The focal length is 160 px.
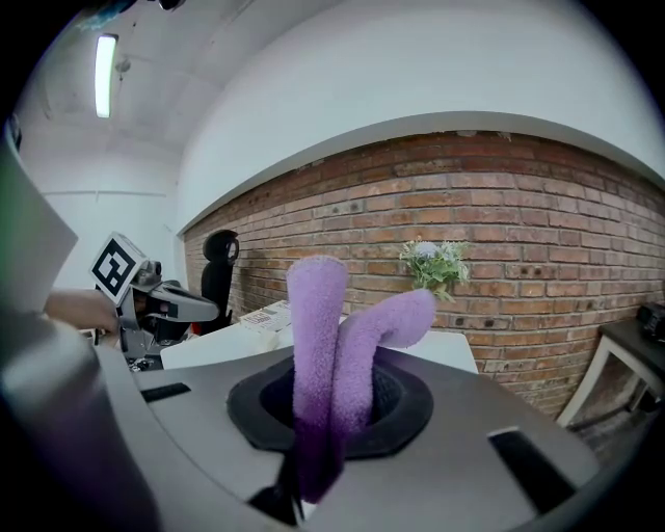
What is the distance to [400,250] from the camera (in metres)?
0.53

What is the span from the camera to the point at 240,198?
0.99m

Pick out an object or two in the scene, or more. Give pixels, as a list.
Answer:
- cloth (317, 334)

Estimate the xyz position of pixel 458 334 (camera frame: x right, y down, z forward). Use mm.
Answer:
(421, 235, 426)

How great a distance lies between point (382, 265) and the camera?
559 millimetres

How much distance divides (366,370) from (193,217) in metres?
1.96

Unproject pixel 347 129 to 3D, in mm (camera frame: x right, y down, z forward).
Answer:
(41, -452, 424)

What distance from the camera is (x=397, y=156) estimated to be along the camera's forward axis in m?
0.49

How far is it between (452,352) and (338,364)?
473mm

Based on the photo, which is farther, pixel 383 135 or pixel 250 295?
pixel 250 295

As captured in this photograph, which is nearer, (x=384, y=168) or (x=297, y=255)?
(x=384, y=168)

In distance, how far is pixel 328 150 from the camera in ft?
1.75

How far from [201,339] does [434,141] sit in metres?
1.08

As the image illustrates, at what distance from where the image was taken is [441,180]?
43.1 cm

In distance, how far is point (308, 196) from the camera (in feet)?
2.28

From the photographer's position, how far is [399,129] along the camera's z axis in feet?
1.30

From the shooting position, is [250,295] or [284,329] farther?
[250,295]

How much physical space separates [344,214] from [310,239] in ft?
0.66
